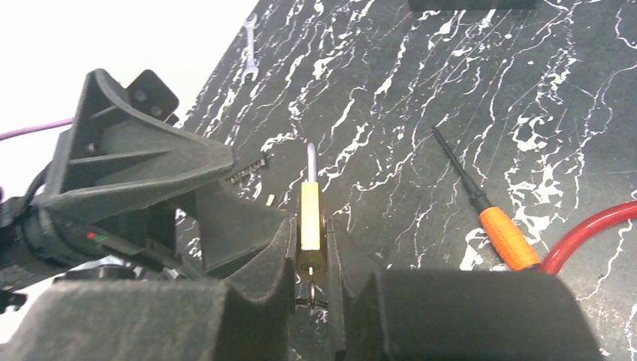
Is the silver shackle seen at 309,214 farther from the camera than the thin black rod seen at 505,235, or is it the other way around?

the thin black rod

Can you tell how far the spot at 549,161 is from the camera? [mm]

roughly 317 mm

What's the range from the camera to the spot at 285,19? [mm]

roughly 609 mm

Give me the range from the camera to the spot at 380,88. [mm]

roughly 446 mm

